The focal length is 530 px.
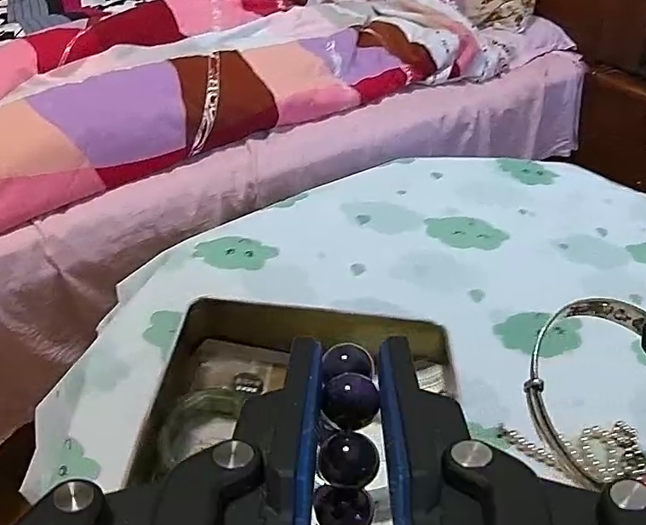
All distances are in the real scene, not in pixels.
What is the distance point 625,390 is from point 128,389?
12.46 inches

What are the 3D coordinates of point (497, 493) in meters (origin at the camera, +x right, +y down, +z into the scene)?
(0.026, 0.036, 0.071)

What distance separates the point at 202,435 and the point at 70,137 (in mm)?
625

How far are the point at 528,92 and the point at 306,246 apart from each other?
43.33 inches

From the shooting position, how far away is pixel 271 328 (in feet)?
1.02

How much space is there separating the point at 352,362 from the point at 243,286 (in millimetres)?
259

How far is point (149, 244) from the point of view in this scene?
0.78 metres

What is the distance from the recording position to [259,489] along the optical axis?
0.258 feet

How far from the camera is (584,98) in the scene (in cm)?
142.1

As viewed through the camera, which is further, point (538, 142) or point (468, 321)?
point (538, 142)

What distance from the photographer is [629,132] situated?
134.1cm

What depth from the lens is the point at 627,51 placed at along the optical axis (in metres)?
1.34

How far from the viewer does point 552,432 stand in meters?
0.28

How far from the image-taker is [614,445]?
266 mm

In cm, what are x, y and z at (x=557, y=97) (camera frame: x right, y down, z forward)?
(66.6, -46.1, 133.1)

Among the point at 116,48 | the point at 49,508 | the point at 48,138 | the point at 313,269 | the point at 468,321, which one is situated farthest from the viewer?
the point at 116,48

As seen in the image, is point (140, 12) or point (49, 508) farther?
point (140, 12)
